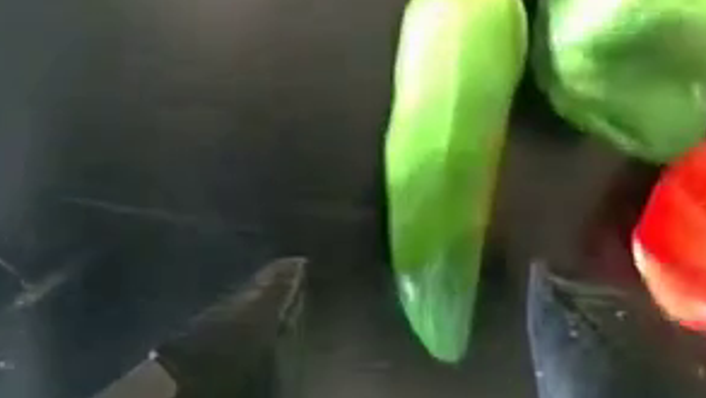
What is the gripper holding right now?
The gripper doesn't appear to be holding anything; its two dark fingers are apart.
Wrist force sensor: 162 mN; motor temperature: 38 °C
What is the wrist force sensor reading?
162 mN
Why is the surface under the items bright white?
The surface isn't white; it is dark, close to black.
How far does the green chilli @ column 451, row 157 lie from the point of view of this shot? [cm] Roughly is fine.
roughly 10 cm
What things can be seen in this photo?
There is a long green pepper-like item, a rounder green item, part of a red item, and two dark gripper fingers on a dark surface.
